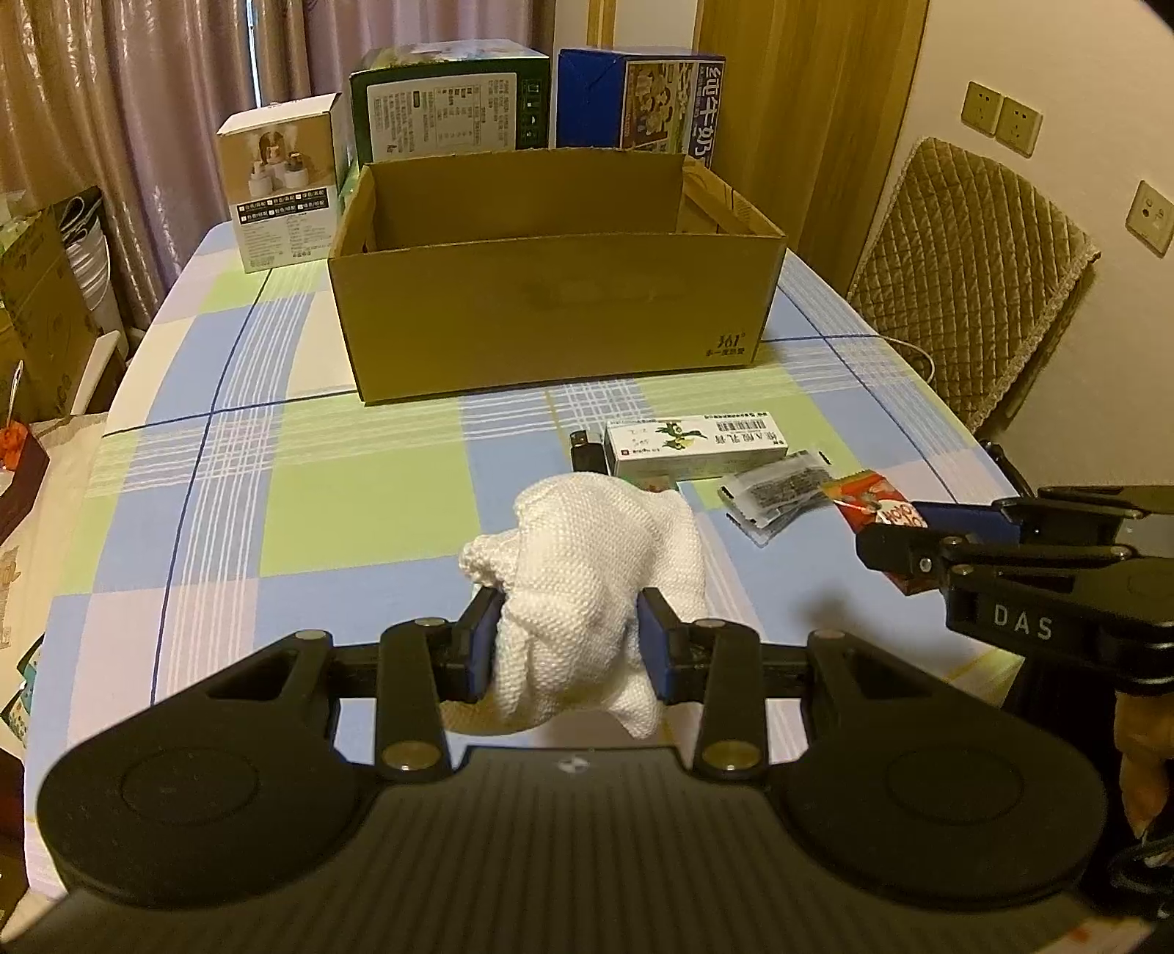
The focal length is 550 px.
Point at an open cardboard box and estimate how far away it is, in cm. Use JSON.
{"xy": [551, 293], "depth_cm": 37.3}
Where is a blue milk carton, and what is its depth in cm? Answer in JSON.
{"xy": [634, 100], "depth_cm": 52.4}
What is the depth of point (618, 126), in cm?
53.5
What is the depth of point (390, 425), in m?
0.400
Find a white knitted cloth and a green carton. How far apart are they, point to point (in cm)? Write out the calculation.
White knitted cloth: at (594, 579), depth ≈ 13.3 cm
Green carton: at (447, 110), depth ≈ 46.0 cm
Difference in the image plane ≈ 40.8 cm
Depth difference = 46.0 − 13.3 = 32.7 cm
Distance = √(difference in the image plane² + depth difference²) = √(40.8² + 32.7²) = 52.3 cm
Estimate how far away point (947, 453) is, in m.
0.415
